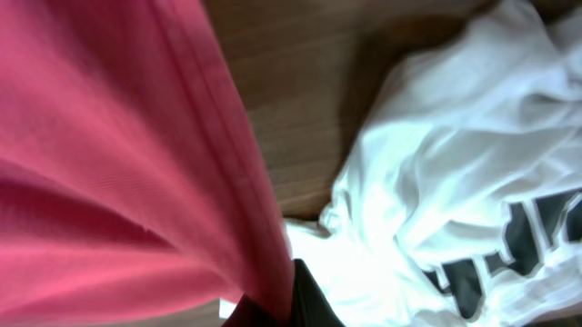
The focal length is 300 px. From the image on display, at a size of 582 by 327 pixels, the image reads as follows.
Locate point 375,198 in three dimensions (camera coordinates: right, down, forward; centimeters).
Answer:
(5.2, 2.2, 17.8)

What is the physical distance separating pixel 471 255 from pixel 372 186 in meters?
0.100

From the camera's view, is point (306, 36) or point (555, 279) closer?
point (306, 36)

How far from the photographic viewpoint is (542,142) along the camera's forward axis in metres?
0.145

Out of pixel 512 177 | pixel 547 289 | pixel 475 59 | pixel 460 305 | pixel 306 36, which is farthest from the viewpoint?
pixel 547 289

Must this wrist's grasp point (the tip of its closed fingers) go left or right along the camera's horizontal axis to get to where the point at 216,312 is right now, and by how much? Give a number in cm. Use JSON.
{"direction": "left", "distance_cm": 6.5}

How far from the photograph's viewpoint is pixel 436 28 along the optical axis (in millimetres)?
136

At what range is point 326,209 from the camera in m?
0.196

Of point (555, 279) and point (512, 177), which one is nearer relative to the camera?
point (512, 177)

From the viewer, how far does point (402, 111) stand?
5.09 inches

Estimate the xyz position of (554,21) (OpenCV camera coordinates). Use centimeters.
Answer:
(12.3, -6.5, 13.5)

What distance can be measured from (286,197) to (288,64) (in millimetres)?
86

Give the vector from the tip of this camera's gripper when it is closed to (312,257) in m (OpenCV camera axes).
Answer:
(0.018, 0.036, 0.123)

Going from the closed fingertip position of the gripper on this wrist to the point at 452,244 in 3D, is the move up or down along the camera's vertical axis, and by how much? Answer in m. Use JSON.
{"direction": "down", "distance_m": 0.021}

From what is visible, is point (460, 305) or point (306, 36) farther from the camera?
point (460, 305)

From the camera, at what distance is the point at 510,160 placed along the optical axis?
0.501 ft

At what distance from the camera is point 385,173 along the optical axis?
0.553 ft

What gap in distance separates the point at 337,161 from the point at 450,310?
21.7 cm

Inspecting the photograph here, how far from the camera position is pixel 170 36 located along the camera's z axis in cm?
11.7

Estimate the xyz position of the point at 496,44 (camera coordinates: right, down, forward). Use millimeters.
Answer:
(74, -43, 105)

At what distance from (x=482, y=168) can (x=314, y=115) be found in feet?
0.312

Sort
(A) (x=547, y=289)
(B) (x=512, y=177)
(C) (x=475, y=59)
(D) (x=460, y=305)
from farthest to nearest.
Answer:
1. (A) (x=547, y=289)
2. (D) (x=460, y=305)
3. (B) (x=512, y=177)
4. (C) (x=475, y=59)

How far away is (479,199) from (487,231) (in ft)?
0.159

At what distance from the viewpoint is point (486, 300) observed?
0.230m

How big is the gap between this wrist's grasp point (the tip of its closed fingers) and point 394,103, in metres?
0.085

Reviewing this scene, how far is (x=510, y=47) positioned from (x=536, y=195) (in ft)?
0.342

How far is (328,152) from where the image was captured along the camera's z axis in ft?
0.569
